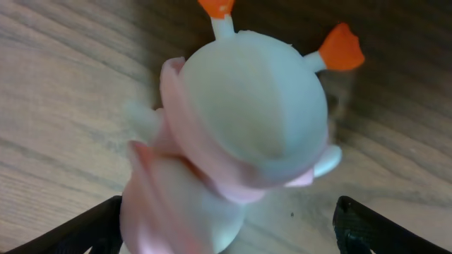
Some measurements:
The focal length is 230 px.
Prompt: Side offset from my fingertips to the pink-white toy?
Response: right by 3 millimetres

